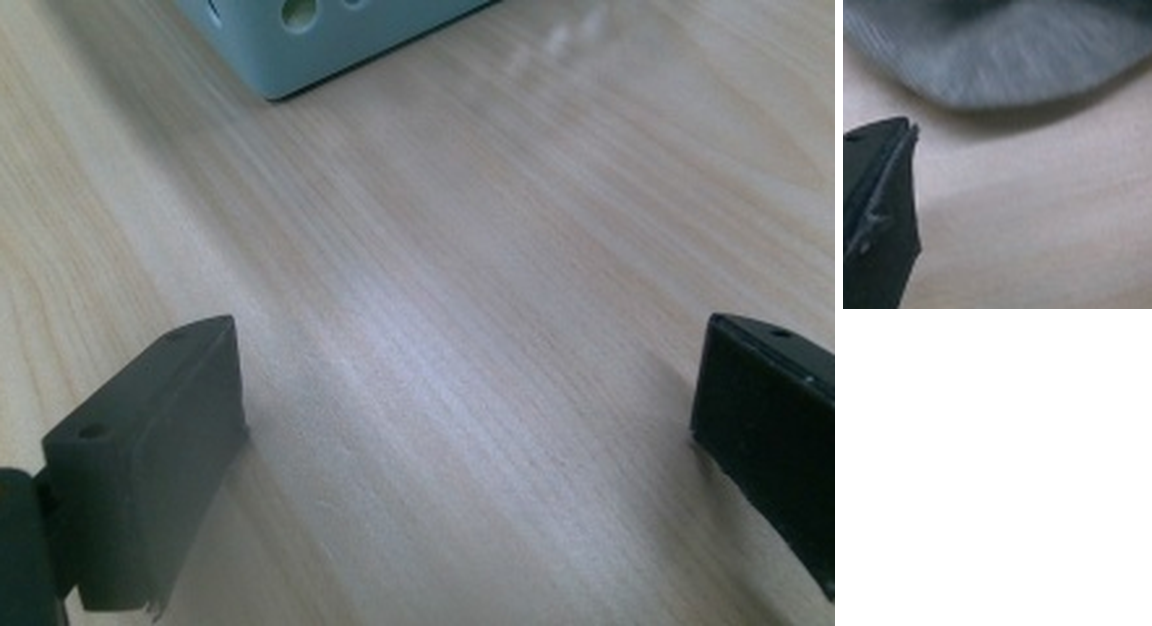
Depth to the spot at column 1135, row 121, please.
approx. 0.140 m

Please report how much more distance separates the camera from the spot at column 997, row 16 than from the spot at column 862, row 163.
approx. 0.041 m

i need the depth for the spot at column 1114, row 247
approx. 0.135 m

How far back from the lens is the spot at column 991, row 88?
approx. 0.126 m

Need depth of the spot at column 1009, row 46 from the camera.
approx. 0.126 m

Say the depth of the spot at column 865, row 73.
approx. 0.140 m

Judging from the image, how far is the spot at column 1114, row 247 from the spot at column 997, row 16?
approx. 0.053 m

